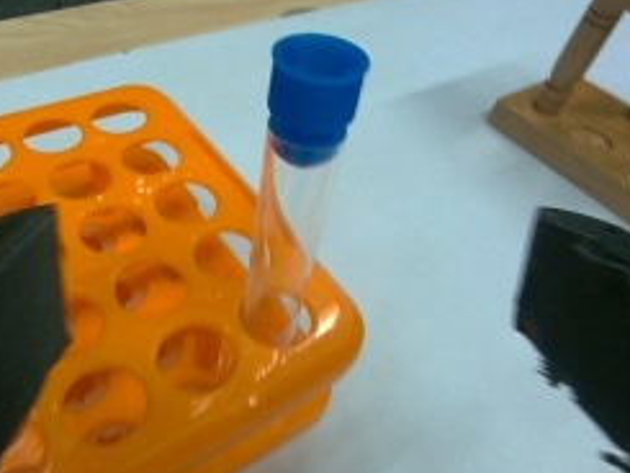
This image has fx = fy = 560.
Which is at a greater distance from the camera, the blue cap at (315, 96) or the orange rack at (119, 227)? The orange rack.
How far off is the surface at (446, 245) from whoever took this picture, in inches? 9.4 in.
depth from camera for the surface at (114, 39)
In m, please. 0.333 m.
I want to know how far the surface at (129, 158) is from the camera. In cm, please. 16.9 cm.
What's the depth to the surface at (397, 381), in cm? 18.9 cm.
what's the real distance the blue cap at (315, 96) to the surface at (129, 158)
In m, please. 0.098 m.
